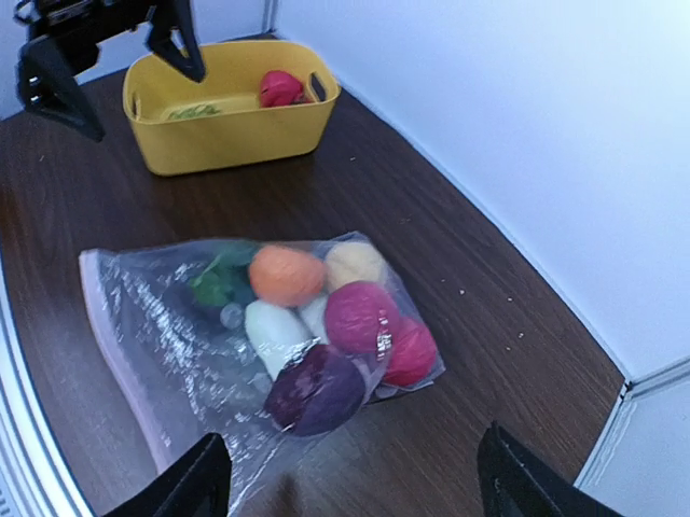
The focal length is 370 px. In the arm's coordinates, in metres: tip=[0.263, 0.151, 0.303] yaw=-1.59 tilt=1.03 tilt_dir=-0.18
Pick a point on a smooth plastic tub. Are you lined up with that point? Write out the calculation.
Smooth plastic tub: pixel (231, 131)
Going straight down, the gripper lands at: (284, 466)
Error right in the picture ≈ -0.113 m
Error up in the picture ≈ 0.382 m
Picture right, in the arm's axes = (cos(yaw), sin(yaw)) = (cos(-1.59), sin(-1.59)) = (-0.019, -1.000)
Picture up, in the arm's axes = (-sin(yaw), cos(yaw)) = (1.000, -0.019)
Move = error right * picture right + error up * picture up = -0.113 * (-0.019, -1.000) + 0.382 * (1.000, -0.019) = (0.384, 0.106) m
Target = tip + move = (0.263, 0.151) + (0.384, 0.106) = (0.647, 0.257) m
Length of the move = sqrt(0.384^2 + 0.106^2) = 0.398 m
Lined up (within 0.02 m)? 0.398 >= 0.02, so no
